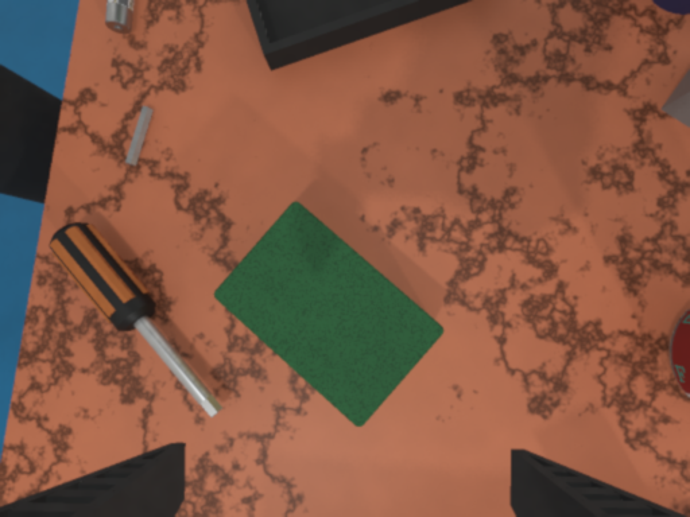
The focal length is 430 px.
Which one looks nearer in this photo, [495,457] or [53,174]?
[495,457]

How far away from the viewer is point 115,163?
0.265 m

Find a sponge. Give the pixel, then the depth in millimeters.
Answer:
[328, 314], 213 millimeters

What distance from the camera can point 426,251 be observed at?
25.0 cm

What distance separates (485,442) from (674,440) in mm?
102

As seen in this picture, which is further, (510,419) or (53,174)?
(53,174)

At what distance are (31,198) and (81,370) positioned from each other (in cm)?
18.1

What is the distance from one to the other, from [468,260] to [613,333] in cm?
9.0

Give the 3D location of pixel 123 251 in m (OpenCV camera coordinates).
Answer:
(-0.135, -0.004, 0.261)

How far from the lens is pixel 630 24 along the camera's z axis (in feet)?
0.823

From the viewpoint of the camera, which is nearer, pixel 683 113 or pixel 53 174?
pixel 683 113

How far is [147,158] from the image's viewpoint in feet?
0.865

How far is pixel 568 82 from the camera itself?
9.88 inches

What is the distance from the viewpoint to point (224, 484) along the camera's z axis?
250 mm

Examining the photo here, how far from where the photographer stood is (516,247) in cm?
24.8

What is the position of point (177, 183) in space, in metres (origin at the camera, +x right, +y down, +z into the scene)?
(-0.102, -0.045, 0.262)

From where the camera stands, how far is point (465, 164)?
9.92 inches

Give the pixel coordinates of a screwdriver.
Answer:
[121,298]

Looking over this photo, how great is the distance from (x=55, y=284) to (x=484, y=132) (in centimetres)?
27.4
